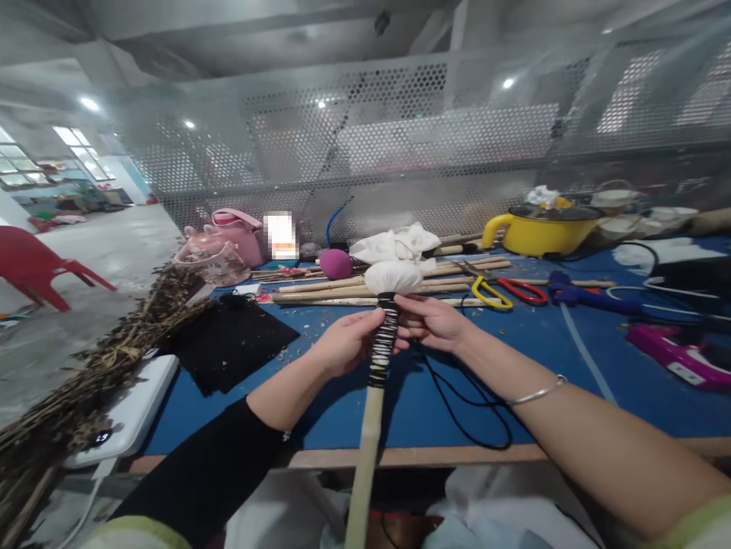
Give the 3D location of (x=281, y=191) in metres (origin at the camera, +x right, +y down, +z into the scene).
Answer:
(-0.214, -0.280, 0.587)

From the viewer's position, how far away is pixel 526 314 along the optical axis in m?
0.434

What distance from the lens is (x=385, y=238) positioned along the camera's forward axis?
22.91 inches

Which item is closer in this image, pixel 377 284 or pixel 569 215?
pixel 377 284

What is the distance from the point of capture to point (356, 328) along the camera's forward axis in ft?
0.912

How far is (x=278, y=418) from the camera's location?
22.6cm

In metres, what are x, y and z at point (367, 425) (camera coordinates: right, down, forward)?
(0.001, 0.203, 0.243)

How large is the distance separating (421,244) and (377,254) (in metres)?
0.112

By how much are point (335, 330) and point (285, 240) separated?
18.42 inches

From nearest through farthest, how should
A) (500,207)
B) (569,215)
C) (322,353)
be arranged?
(322,353) → (569,215) → (500,207)

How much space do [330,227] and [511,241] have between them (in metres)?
0.465

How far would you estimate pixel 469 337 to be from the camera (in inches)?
11.26

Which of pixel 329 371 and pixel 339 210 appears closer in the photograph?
pixel 329 371

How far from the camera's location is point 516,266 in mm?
585

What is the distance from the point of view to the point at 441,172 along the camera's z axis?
0.586m

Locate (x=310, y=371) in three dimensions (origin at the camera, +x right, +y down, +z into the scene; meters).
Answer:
(-0.059, 0.137, 0.248)

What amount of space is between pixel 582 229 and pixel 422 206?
1.161ft

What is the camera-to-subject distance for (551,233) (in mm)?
576

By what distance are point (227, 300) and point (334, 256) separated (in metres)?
0.263

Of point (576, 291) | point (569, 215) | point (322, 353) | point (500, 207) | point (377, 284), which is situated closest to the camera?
point (322, 353)

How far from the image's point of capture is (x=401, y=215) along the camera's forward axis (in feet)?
2.200

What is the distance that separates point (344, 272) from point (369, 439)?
0.383 meters

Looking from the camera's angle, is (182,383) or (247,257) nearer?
(182,383)
